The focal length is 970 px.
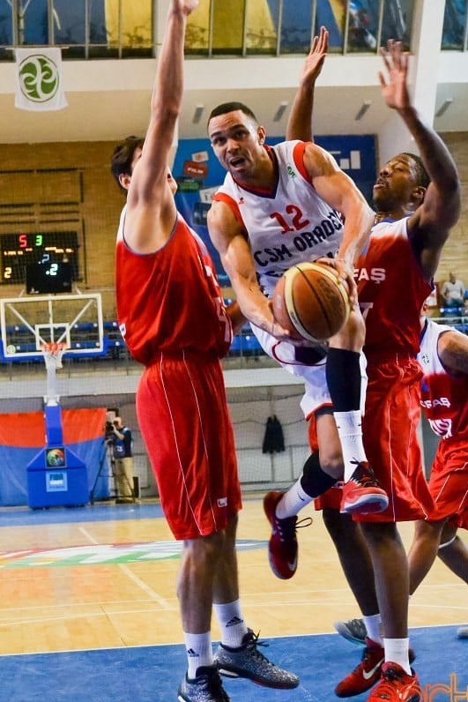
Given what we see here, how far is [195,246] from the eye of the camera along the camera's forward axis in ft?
14.4

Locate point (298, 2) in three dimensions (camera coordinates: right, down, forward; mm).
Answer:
(1613, -8740, 24153)

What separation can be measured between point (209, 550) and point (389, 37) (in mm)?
21296

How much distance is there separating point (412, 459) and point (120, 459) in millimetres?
19053

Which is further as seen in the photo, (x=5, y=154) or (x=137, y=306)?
(x=5, y=154)

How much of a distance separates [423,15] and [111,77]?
7653mm

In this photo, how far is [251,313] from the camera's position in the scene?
4.09 metres

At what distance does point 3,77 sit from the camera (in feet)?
75.8

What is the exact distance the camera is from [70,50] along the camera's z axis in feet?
77.6

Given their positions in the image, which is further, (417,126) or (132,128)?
(132,128)

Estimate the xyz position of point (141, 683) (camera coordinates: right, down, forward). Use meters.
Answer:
(-0.44, 1.59, 4.69)

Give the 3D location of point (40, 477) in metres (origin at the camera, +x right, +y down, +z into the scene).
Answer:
(-4.07, 2.66, 20.49)

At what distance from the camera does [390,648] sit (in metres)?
4.02

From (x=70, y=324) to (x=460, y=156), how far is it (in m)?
12.1

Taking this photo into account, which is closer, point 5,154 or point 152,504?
point 152,504

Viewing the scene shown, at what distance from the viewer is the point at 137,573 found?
9.52 meters

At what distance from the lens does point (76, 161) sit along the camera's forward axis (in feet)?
86.8

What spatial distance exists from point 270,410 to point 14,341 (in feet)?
22.9

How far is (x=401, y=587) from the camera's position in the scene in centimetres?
405

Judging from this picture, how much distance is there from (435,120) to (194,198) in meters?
6.90

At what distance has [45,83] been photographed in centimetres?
2192

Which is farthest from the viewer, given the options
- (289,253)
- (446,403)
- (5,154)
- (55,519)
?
(5,154)

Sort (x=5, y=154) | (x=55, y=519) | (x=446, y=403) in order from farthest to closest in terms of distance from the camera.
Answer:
(x=5, y=154) > (x=55, y=519) > (x=446, y=403)
